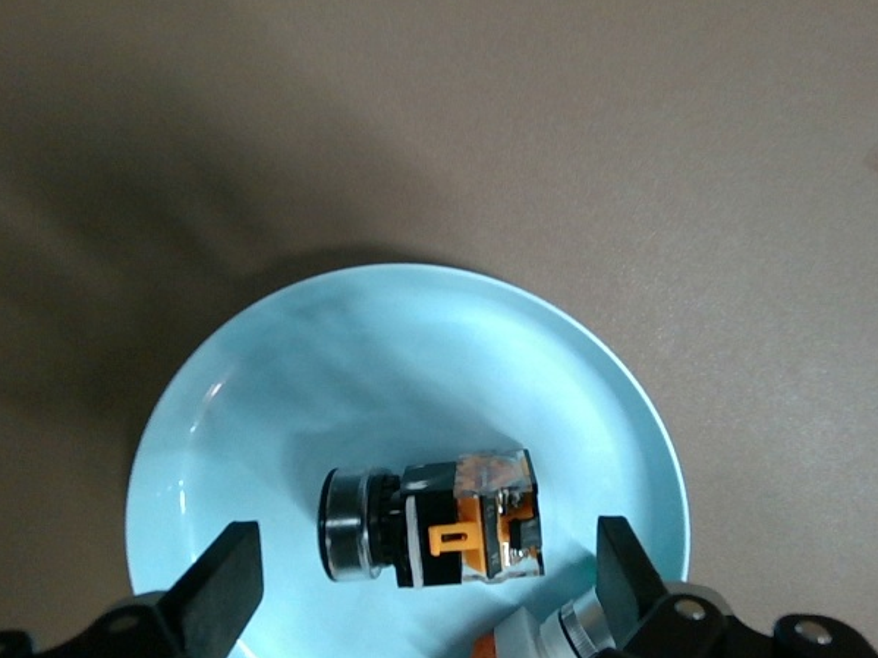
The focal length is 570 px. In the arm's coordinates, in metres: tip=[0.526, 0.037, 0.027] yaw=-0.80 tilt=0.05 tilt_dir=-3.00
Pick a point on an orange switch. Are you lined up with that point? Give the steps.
Orange switch: at (434, 523)
Going straight down, the gripper lands at: (433, 526)
Gap right in the picture ≈ 0.001 m
Gap up in the picture ≈ 0.001 m
Picture right, in the arm's axes = (cos(yaw), sin(yaw)) = (cos(-0.80), sin(-0.80)) = (0.697, -0.717)
Picture up, in the arm's axes = (-sin(yaw), cos(yaw)) = (0.717, 0.697)
Move = gap right × picture right + gap up × picture up = 0.001 × (0.697, -0.717) + 0.001 × (0.717, 0.697) = (0.001, 0.000) m
Target = tip + move = (0.526, 0.037) + (0.001, 0.000) = (0.527, 0.037) m
Length of the move = √(0.001² + 0.000²) = 0.001 m
Lined up (within 0.02 m)? 0.001 < 0.02, so yes
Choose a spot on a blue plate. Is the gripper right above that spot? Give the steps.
Blue plate: at (419, 355)
Going straight down, the gripper lands at: (433, 526)
Gap right in the picture ≈ -0.006 m
Gap up in the picture ≈ 0.046 m
Picture right, in the arm's axes = (cos(yaw), sin(yaw)) = (cos(-0.80), sin(-0.80)) = (0.697, -0.717)
Picture up, in the arm's axes = (-sin(yaw), cos(yaw)) = (0.717, 0.697)
Move = gap right × picture right + gap up × picture up = -0.006 × (0.697, -0.717) + 0.046 × (0.717, 0.697) = (0.029, 0.036) m
Target = tip + move = (0.526, 0.037) + (0.029, 0.036) = (0.555, 0.073) m
Length of the move = √(0.029² + 0.036²) = 0.046 m
Lined up (within 0.02 m)? 0.046 ≥ 0.02, so no
